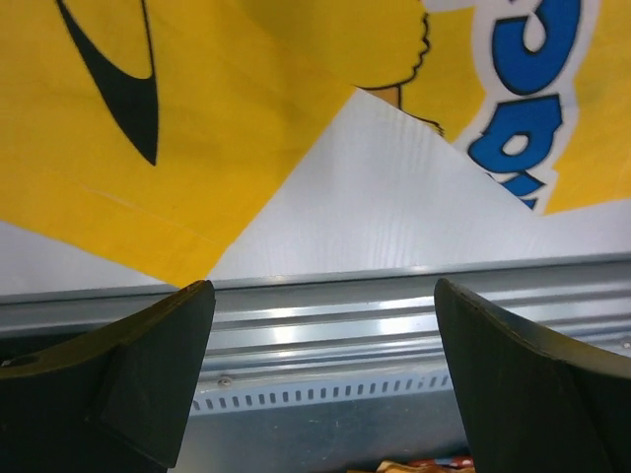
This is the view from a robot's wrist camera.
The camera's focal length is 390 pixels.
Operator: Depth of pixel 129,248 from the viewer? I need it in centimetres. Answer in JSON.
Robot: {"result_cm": 21.7}
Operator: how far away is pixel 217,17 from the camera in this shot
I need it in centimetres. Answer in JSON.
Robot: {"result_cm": 15.0}
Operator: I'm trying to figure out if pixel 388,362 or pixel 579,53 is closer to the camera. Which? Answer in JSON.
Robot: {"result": "pixel 579,53"}
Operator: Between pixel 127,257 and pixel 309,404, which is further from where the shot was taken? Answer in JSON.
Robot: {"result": "pixel 309,404"}
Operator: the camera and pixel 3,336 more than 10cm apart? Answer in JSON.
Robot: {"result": true}
